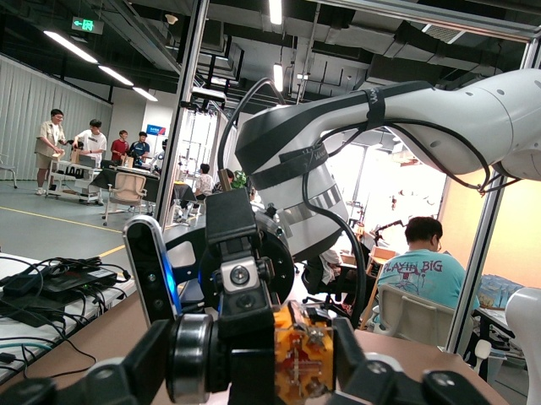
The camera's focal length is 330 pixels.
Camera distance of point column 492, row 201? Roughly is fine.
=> Close to 119 cm.
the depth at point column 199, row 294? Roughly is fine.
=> I'd estimate 24 cm.
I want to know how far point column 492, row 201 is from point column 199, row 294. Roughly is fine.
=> Best guess: 128 cm.
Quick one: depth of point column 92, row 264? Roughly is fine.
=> Around 117 cm.
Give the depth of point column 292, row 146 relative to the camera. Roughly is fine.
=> Roughly 37 cm from the viewpoint.
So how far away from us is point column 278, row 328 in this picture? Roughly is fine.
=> It's 14 cm away.
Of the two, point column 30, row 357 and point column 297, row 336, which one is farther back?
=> Point column 30, row 357 is further away.
